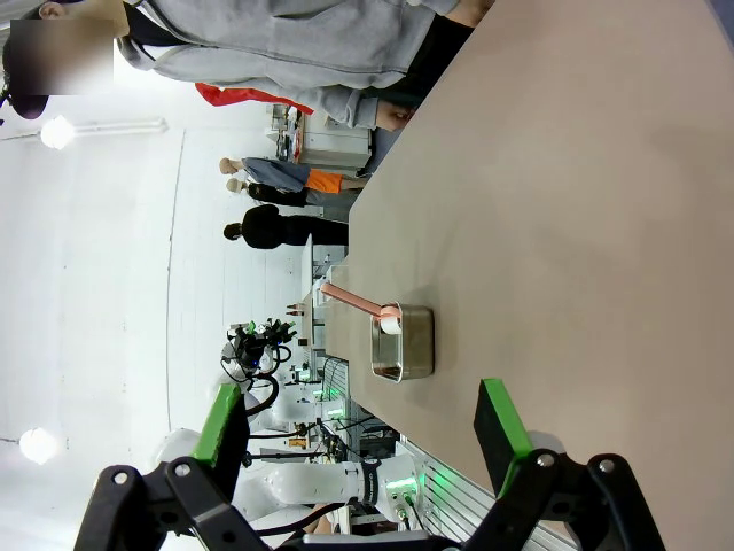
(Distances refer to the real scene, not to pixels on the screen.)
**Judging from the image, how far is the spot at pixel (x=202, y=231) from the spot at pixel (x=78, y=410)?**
Close to 110.1 inches.

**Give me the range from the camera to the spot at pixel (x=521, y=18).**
Close to 14.8 inches.

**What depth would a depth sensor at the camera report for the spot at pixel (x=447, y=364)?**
Somewhere near 22.6 inches.

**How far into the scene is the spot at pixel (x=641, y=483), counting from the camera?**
Depth: 8.9 inches.

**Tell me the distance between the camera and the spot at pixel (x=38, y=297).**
It's 161.3 inches away.

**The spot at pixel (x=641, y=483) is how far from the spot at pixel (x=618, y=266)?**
It's about 6.4 inches.

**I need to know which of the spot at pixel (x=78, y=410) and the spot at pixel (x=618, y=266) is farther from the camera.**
Farther: the spot at pixel (x=78, y=410)

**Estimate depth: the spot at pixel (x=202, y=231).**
The spot at pixel (x=202, y=231) sits about 193.0 inches away.

